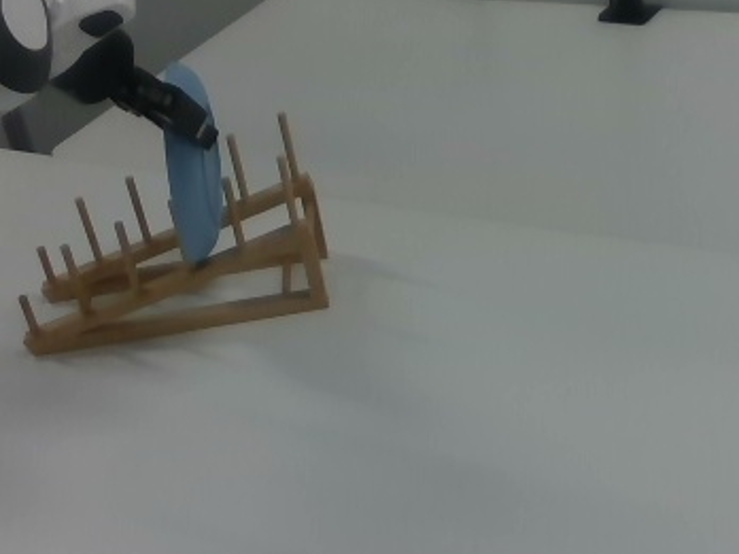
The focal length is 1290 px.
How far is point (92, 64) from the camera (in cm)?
107.2
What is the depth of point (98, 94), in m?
1.097
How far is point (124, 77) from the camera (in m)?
1.099
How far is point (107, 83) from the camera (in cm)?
109.2
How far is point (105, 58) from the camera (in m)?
1.078
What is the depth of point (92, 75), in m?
1.079
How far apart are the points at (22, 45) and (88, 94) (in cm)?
16.9
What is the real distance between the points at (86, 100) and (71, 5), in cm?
10.4
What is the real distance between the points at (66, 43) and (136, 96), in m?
0.094
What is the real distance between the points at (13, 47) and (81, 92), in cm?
17.1
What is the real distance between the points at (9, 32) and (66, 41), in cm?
11.6
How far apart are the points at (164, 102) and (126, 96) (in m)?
0.050
